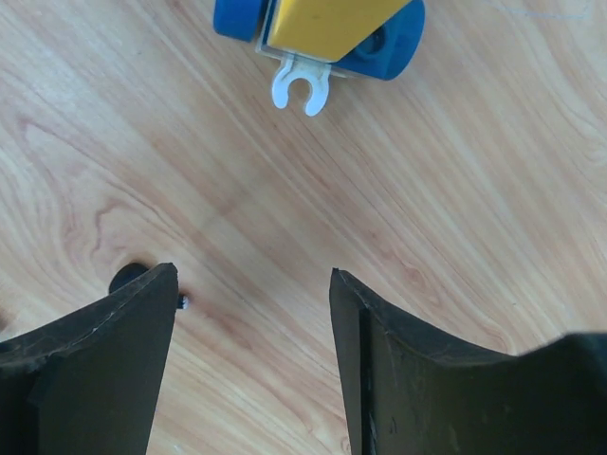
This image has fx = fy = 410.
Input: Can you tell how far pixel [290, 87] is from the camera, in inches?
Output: About 5.9 inches.
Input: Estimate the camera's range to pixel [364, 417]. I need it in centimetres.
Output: Looks like 9.6 centimetres.
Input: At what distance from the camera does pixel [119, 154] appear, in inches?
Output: That's 5.7 inches.
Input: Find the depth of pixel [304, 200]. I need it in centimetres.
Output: About 16.6 centimetres from the camera.
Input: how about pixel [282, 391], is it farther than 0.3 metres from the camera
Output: No.
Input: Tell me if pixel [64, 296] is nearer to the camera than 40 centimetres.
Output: Yes.
